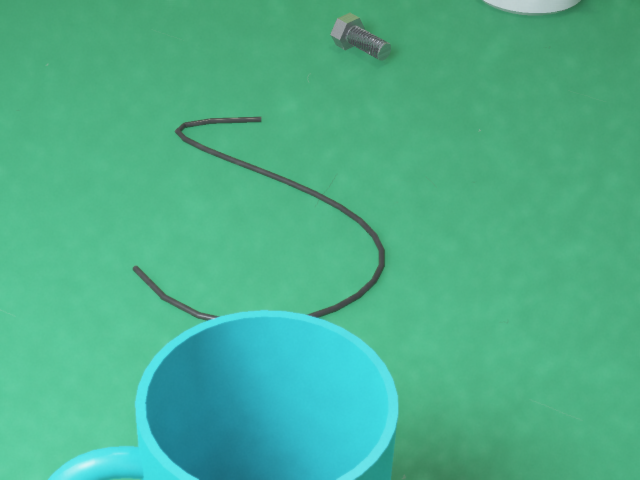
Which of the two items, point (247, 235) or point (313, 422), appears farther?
point (247, 235)

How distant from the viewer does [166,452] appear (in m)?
0.43

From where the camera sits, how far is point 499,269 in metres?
0.61

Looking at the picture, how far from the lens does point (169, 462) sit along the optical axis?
1.216 feet

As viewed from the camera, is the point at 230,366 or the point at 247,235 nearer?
the point at 230,366

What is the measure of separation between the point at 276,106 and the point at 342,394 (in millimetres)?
310

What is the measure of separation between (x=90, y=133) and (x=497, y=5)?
0.28 m

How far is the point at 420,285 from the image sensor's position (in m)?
0.60

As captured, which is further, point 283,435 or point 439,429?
point 439,429

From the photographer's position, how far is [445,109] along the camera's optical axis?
71.5 centimetres

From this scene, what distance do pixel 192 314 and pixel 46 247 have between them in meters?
0.09

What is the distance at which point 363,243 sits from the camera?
61.9 cm

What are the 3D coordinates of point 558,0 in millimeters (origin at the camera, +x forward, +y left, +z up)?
(797, -152, 153)

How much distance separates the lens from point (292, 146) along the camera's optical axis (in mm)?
681

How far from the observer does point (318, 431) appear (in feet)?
1.48

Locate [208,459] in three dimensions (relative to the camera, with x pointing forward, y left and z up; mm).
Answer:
(457, 41, -80)

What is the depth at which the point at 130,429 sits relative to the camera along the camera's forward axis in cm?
51.9

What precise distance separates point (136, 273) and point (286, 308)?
74 millimetres

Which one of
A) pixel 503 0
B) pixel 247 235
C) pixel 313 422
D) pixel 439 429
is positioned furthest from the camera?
pixel 503 0

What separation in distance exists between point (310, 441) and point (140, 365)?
120mm

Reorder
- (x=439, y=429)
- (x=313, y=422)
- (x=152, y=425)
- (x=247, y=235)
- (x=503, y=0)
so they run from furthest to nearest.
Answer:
1. (x=503, y=0)
2. (x=247, y=235)
3. (x=439, y=429)
4. (x=313, y=422)
5. (x=152, y=425)

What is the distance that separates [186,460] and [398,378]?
131 millimetres

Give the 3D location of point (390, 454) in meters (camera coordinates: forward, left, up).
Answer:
(0.389, -0.022, -0.067)
